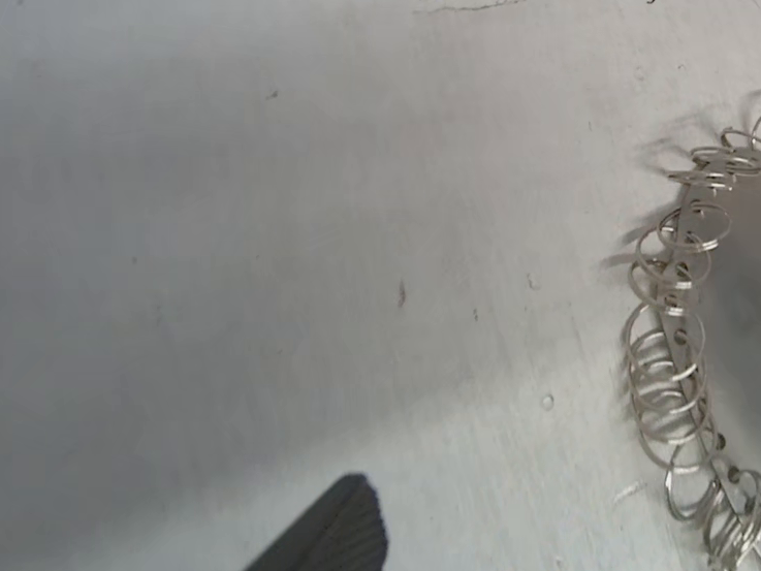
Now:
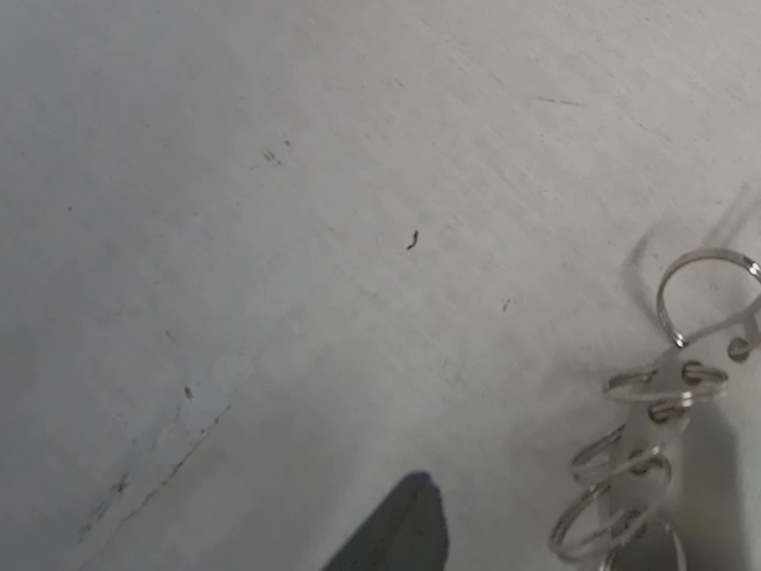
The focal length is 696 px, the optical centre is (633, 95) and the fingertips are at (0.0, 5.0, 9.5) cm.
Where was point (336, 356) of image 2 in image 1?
[588, 21]
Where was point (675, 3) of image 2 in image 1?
out of view
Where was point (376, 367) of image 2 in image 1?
[605, 41]
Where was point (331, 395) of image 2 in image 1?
[577, 36]
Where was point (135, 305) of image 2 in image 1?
out of view
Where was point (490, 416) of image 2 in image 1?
[648, 109]
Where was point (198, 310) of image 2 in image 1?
out of view
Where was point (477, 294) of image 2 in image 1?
[669, 50]
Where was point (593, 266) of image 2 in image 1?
[729, 84]
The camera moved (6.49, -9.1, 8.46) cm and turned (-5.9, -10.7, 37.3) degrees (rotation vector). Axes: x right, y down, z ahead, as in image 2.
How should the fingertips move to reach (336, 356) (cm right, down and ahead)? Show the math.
Same point in image 1: (588, 21)
Lens distortion: small
With the camera's turn undone = (588, 21) rotated by (5.9, 10.7, -37.3) degrees = (651, -46)
Parallax in y = -46 - 356 = -402 px
Pixels from centre = -46 - 95 = -141 px
Depth = (focal length · move down - pixels from centre · move ahead) / parallax = (696 · (-9.1) - (-141) · 8.46) / (-402) = (-6333.6 - (-1192.86)) / (-402) = -5140.74 / (-402) = 12.8 cm
Right of the camera ≈ -5.5 cm
Down from the camera ≈ 4.5 cm
Offset = (right, down, depth) - fingertips = (-5.5, 4.5, 12.8) - (0.0, 5.0, 9.5) = (-5.5, -0.5, 3.3) cm
Between the fingers? no
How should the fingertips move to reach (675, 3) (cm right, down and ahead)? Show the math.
Same point in image 1: out of view, so can't triangulate
Depth by eye ≈ 15.9 cm
Right of the camera = (x - centre x) · depth / focal length = (675 - 633) · 15.9 / 696 = 1.0 cm
Down from the camera = (y - centre y) · depth / focal length = (3 - 95) · 15.9 / 696 = -2.1 cm
Offset = (right, down, depth) - fingertips = (1.0, -2.1, 15.9) - (0.0, 5.0, 9.5) = (1.0, -7.1, 6.4) cm
Between the fingers? no
